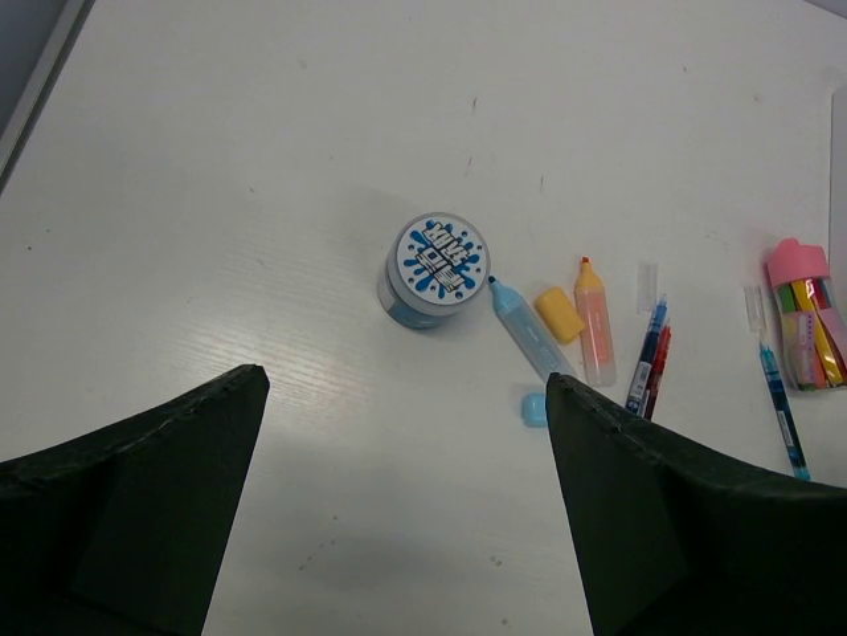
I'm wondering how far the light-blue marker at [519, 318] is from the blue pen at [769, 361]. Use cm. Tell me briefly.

The distance from the blue pen at [769, 361] to the light-blue marker at [519, 318] is 23.4 centimetres.

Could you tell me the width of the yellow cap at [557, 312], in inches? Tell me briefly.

Side to side, the width of the yellow cap at [557, 312] is about 1.0 inches.

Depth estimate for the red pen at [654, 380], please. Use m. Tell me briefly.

From where the picture was taken, the red pen at [654, 380] is about 0.416 metres away.

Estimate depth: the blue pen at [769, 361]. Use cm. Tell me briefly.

The blue pen at [769, 361] has a depth from the camera of 44.3 centimetres.

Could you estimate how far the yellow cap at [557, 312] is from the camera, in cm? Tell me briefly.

The range from the camera to the yellow cap at [557, 312] is 39.6 centimetres.

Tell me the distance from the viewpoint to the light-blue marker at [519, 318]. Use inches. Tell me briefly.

The light-blue marker at [519, 318] sits 15.4 inches from the camera.

